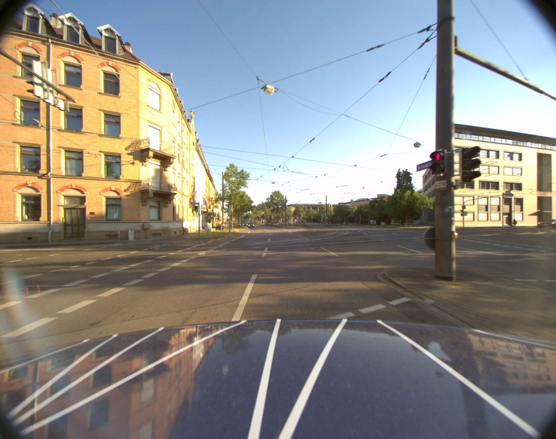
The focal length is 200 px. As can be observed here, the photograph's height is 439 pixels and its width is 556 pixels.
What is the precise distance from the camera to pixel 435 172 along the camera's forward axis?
14.9 ft

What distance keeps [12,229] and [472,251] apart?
97.9 feet

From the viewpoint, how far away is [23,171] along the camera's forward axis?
14251 millimetres

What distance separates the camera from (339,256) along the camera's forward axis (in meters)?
9.65

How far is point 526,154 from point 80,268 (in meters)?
79.9

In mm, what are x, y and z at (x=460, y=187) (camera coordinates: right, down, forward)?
(4087, -768, 4398)

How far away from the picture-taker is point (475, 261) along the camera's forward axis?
837 cm

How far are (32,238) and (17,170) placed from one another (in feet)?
16.1

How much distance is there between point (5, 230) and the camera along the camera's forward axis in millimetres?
13659

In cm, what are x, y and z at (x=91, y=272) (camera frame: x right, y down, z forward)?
(-652, 176, 678)

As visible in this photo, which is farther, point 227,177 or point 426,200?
point 426,200

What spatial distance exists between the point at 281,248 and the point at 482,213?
54.5 m

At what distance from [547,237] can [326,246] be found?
80.8 ft

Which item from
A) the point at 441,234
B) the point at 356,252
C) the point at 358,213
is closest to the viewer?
the point at 441,234

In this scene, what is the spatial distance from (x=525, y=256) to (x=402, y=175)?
50332mm

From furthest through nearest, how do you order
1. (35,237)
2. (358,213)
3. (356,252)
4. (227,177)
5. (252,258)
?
(358,213)
(227,177)
(35,237)
(356,252)
(252,258)

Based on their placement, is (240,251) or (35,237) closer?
(240,251)

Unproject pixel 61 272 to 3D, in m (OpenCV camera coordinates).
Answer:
(-7.60, 1.78, 6.82)

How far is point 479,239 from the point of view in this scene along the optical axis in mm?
17866

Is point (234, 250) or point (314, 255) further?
point (234, 250)

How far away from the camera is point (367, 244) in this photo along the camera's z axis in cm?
1491

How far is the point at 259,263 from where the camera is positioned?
7.84 meters

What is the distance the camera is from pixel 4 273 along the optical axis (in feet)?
22.5
